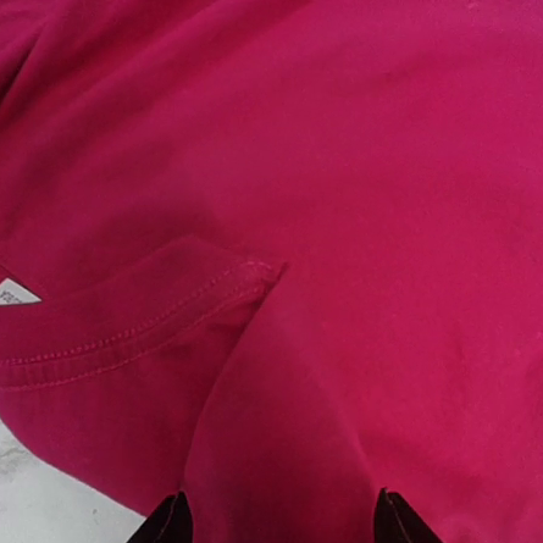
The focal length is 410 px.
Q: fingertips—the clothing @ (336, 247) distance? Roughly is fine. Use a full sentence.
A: Measured at the fingertips, my distance to the clothing @ (336, 247) is 3 inches.
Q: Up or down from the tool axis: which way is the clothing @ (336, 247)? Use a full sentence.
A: In gripper coordinates, the vertical direction toward the clothing @ (336, 247) is up.
